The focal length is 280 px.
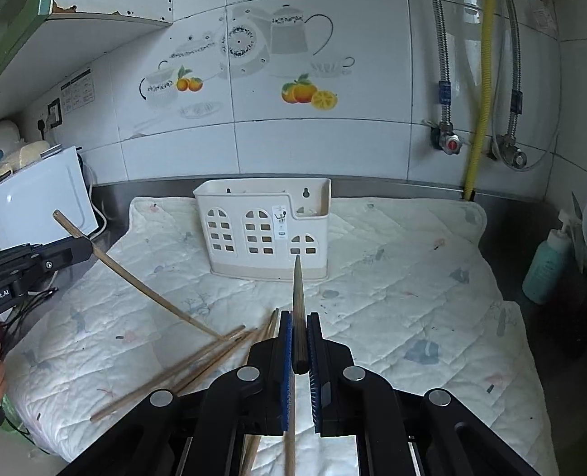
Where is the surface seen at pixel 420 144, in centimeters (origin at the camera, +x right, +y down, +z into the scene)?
(22.8, -17.1, 44.8)

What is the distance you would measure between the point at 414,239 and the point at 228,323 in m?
0.360

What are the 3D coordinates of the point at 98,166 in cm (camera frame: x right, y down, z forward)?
(-55.0, -20.9, 63.1)

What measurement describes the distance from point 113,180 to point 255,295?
0.563 metres

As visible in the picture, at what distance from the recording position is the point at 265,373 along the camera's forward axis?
78mm

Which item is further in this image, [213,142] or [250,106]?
[213,142]

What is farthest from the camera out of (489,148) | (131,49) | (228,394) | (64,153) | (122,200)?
(122,200)

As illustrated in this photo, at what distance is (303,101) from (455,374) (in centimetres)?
48.0

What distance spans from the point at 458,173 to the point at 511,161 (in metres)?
0.116

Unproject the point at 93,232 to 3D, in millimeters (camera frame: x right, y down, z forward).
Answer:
(-551, -22, 622)

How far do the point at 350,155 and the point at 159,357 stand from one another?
0.449m

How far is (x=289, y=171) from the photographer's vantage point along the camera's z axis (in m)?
0.534

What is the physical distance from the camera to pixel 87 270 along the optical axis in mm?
491

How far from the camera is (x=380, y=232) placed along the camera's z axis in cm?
50.3

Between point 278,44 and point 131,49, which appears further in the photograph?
point 131,49

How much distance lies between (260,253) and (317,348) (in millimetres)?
321

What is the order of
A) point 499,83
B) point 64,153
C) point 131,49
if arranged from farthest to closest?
point 64,153, point 131,49, point 499,83

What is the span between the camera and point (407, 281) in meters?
0.403

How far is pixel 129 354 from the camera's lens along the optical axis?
0.975ft

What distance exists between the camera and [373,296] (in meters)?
0.383

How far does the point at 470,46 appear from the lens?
32.6cm

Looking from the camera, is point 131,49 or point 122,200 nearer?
point 131,49

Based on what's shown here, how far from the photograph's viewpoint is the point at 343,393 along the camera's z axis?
73 mm
